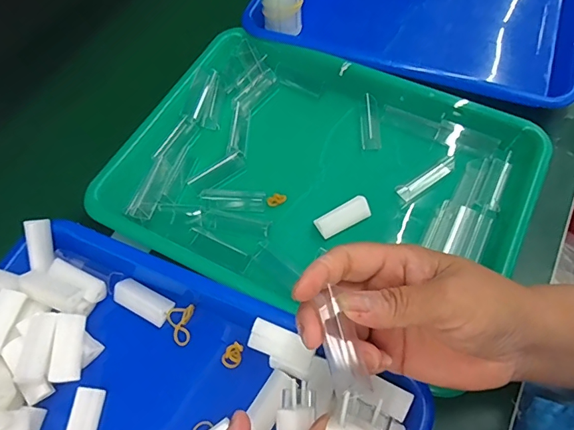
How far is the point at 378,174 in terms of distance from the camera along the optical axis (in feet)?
1.32

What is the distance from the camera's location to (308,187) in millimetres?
398

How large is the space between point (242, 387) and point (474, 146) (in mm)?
284

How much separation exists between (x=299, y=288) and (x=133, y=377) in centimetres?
17.9

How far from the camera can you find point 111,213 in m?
0.36

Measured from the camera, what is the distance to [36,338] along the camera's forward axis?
0.997 feet

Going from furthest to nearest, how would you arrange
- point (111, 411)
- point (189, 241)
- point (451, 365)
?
point (189, 241) → point (111, 411) → point (451, 365)

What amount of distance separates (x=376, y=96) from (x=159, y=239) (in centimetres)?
23.9

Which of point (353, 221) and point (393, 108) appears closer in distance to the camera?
point (353, 221)

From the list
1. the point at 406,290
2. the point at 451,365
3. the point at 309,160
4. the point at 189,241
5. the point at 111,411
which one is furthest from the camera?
the point at 309,160

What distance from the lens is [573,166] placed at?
0.39 meters

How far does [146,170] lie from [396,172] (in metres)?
0.23

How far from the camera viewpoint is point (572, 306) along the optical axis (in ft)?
0.81

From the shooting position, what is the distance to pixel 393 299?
22.4 cm

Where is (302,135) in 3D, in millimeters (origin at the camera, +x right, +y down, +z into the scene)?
(15, -76, 425)

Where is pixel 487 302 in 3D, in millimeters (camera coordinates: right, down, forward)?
(100, 44, 222)

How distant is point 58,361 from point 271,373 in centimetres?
14.6

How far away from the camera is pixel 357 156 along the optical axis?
0.41 m

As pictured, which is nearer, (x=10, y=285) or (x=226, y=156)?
(x=10, y=285)

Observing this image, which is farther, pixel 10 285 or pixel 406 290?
pixel 10 285

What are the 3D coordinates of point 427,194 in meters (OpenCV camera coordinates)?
(0.123, -0.018, 0.389)

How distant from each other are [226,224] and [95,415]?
0.551 ft

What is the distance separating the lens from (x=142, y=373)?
32.7cm
